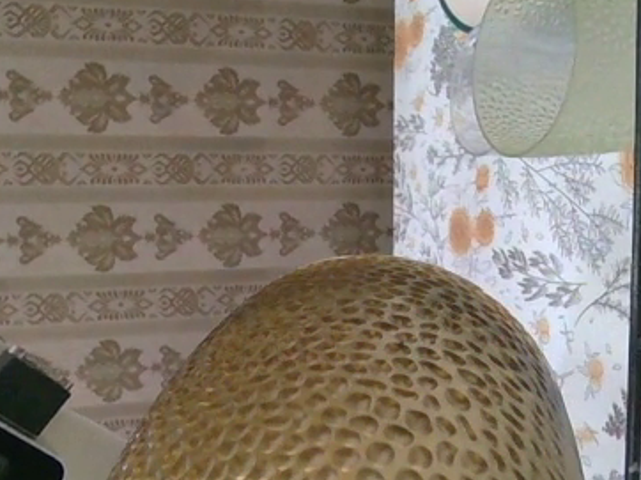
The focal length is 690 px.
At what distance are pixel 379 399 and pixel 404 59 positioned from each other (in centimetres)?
65.2

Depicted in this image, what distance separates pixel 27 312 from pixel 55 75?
23.9 centimetres

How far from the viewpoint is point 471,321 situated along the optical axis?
90mm

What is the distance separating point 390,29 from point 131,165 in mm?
322

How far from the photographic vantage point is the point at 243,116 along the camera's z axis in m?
0.76

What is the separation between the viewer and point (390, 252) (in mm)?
811

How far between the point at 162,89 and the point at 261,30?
4.83 inches

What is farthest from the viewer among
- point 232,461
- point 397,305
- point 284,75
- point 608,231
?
point 284,75

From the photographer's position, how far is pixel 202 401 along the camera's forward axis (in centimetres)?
7.7

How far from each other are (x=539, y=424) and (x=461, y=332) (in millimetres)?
15

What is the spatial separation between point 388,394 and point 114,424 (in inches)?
28.37

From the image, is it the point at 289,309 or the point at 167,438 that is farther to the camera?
the point at 289,309

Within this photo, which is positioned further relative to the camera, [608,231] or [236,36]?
[236,36]

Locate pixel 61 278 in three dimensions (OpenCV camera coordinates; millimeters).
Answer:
(-268, 41, 709)

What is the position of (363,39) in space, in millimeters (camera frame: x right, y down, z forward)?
(48, -218, 788)

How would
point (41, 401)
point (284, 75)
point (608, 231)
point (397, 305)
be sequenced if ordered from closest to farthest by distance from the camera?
point (397, 305) → point (41, 401) → point (608, 231) → point (284, 75)

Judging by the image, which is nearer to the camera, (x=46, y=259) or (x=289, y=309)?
(x=289, y=309)

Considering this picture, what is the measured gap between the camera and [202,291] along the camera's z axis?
0.75 metres

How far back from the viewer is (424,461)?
6.6cm

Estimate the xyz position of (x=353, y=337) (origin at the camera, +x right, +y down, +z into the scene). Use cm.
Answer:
(0.4, 1.2, 8.3)

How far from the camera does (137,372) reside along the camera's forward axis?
28.94 inches

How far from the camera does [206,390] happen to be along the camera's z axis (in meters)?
0.08

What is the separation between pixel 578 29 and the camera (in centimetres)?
27.0
